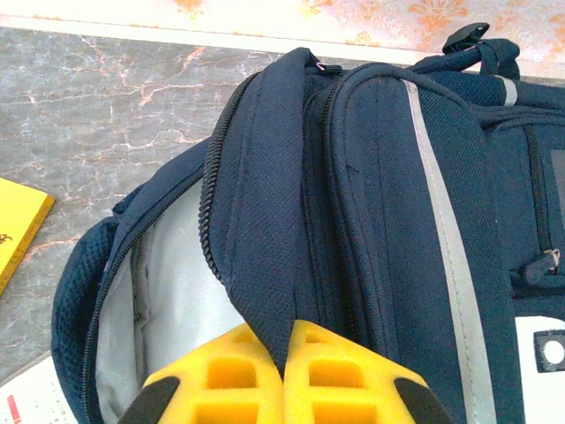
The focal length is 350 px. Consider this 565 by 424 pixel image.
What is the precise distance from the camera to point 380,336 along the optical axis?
109 mm

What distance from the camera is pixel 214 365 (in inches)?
2.74

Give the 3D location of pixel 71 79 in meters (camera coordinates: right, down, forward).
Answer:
(-0.257, -0.154, 0.408)

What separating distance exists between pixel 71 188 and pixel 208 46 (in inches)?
8.88

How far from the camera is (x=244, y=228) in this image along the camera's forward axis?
0.08 metres

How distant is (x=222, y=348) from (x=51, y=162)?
15.33 inches

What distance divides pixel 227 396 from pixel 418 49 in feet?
1.46

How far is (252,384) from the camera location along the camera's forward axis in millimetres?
69

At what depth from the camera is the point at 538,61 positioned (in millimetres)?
385

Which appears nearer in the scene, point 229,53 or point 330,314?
point 330,314

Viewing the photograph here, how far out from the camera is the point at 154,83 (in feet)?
1.31

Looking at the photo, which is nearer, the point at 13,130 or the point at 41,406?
the point at 41,406

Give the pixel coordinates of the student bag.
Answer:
(397, 177)

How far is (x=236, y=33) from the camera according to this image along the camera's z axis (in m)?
0.42

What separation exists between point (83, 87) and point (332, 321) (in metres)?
0.42

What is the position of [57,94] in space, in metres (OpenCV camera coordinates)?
(-0.268, -0.134, 0.401)

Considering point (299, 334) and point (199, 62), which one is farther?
point (199, 62)

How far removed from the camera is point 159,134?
374 millimetres
